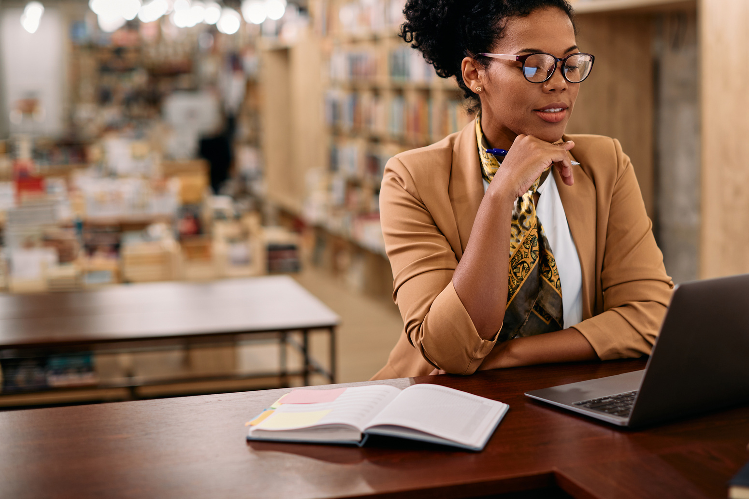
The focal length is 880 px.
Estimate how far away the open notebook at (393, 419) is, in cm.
130.1
